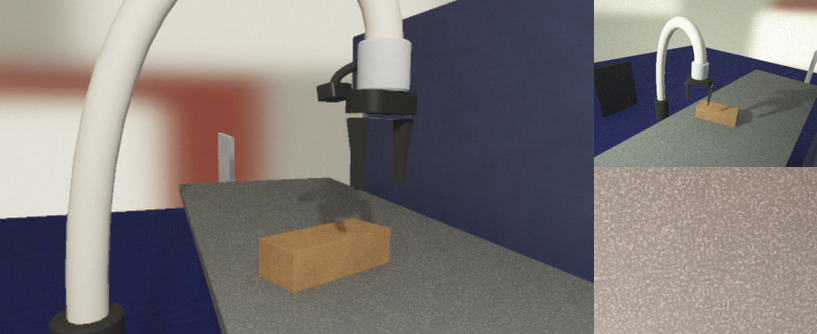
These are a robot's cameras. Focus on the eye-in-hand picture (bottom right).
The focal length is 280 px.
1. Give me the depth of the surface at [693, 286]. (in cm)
Somewhere near 32 cm.
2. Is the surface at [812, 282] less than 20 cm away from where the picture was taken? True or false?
False.
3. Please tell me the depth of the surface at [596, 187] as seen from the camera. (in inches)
I'd estimate 12 in.
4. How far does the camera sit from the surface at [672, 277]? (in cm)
Depth: 32 cm.
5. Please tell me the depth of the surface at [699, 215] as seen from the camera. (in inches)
The surface at [699, 215] sits about 12 in away.
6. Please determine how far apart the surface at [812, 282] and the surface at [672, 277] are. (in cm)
Around 15 cm.
